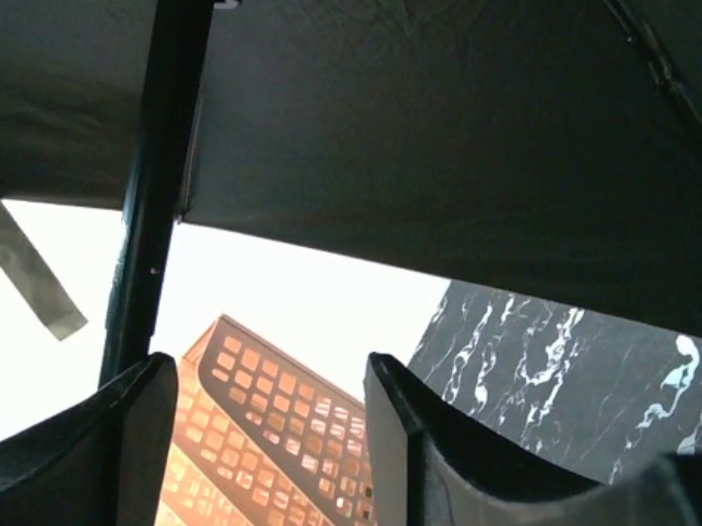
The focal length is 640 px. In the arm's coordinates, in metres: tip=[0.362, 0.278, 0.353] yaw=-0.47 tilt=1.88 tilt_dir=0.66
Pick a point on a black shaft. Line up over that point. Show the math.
Black shaft: pixel (182, 14)
Where the gripper would land: (265, 366)
Offset right in the image ≈ 0.051 m (measured in the arm's xy plane; from this camera angle, the point appears left of the landing spot)
Offset up in the image ≈ 0.009 m
Image right, in the arm's axes = (cos(yaw), sin(yaw)) = (cos(-0.47), sin(-0.47)) = (0.892, -0.453)
Image up, in the arm's axes = (-sin(yaw), cos(yaw)) = (0.453, 0.892)
Move = offset right × image right + offset up × image up = 0.051 × (0.892, -0.453) + 0.009 × (0.453, 0.892) = (0.050, -0.015) m
Goal = tip + move = (0.362, 0.278) + (0.050, -0.015) = (0.412, 0.263) m
Distance to move = √(0.050² + (-0.015)²) = 0.052 m
Lined up already (within 0.02 m)? 0.052 ≥ 0.02, so no
